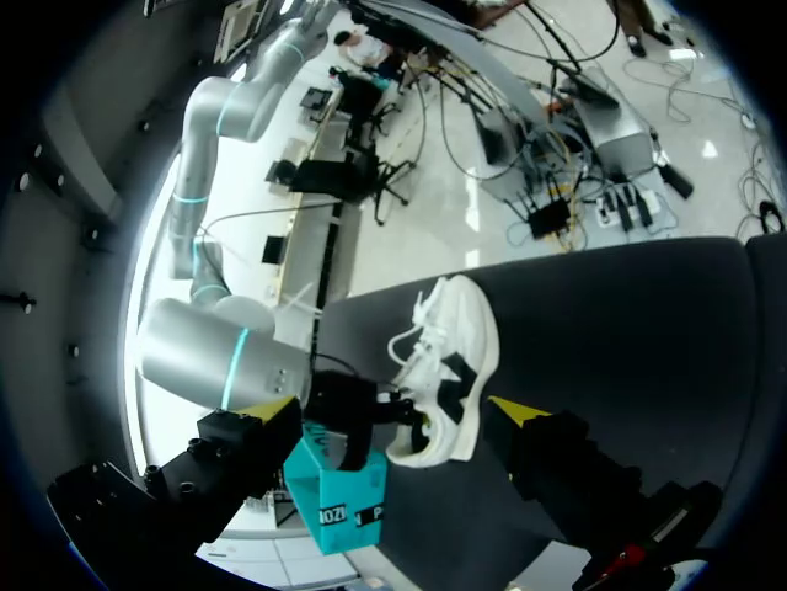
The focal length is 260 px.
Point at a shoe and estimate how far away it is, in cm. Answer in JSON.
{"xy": [446, 372], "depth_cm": 32.5}
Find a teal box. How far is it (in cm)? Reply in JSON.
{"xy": [337, 501], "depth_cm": 42.0}
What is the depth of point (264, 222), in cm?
284.7
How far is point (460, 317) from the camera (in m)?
0.349
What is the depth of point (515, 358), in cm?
31.7
